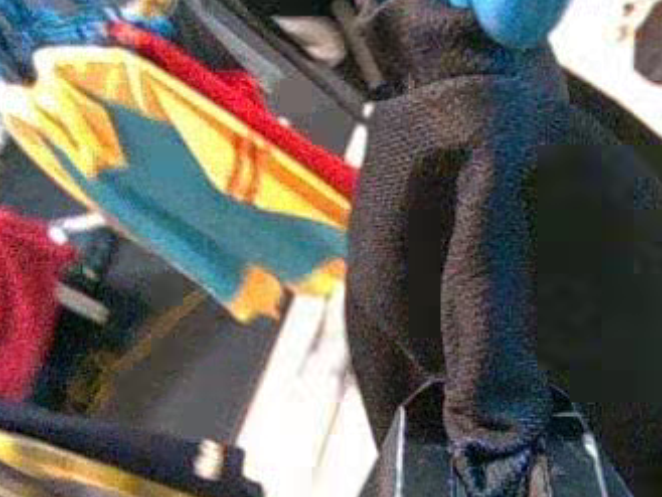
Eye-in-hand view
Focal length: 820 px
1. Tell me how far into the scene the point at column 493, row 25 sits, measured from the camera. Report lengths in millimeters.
89 mm
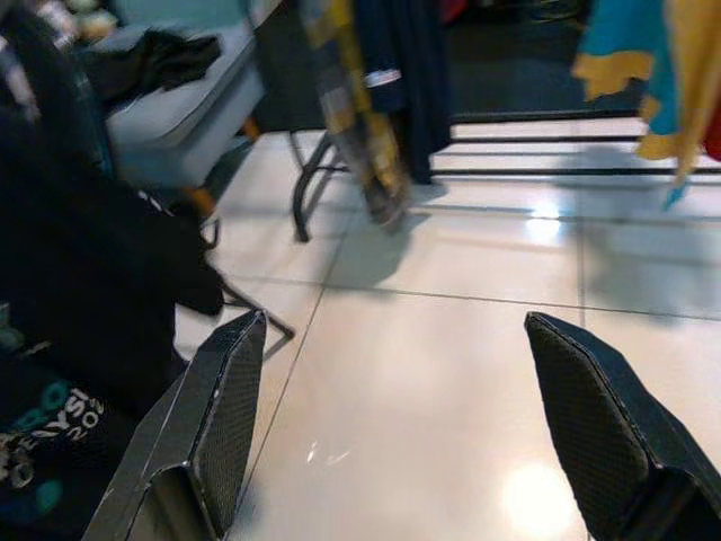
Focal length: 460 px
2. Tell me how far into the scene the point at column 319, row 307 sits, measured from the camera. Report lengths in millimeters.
989 mm
